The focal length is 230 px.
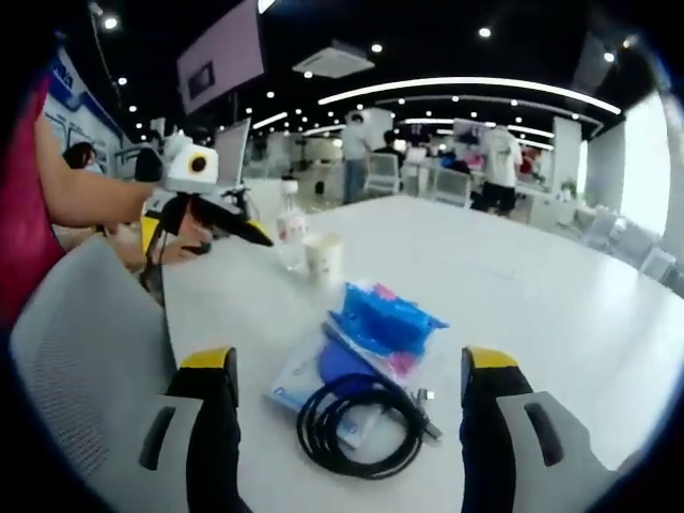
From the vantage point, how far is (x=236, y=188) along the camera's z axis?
0.686m

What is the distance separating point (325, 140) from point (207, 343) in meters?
5.664

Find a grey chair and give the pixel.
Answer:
(86, 352)

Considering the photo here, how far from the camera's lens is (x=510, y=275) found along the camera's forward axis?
0.416m

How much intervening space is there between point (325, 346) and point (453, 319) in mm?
198

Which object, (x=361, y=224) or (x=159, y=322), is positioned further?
(x=361, y=224)

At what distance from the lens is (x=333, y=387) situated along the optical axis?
0.620 ft

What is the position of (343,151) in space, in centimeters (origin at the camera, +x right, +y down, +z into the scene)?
(-5.0, -179.3, 376.1)

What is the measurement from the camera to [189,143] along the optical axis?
0.216m

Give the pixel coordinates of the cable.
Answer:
[358, 428]

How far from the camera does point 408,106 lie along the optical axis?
4.837 meters

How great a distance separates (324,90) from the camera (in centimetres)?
434.9

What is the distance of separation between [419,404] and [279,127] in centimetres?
611.1

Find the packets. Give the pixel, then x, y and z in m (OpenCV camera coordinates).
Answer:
(379, 321), at (0.039, 0.080, 0.253)

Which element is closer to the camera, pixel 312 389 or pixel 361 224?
pixel 312 389

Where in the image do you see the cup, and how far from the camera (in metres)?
(323, 257), 0.376 metres

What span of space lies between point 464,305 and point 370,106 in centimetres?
599.4

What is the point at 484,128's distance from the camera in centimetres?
245.7

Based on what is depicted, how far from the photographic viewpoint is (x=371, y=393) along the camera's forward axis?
18.6cm

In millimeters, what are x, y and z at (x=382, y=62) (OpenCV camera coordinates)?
(623, -3315, 2904)

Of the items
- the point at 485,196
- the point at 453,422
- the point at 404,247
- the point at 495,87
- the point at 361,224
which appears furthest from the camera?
the point at 495,87
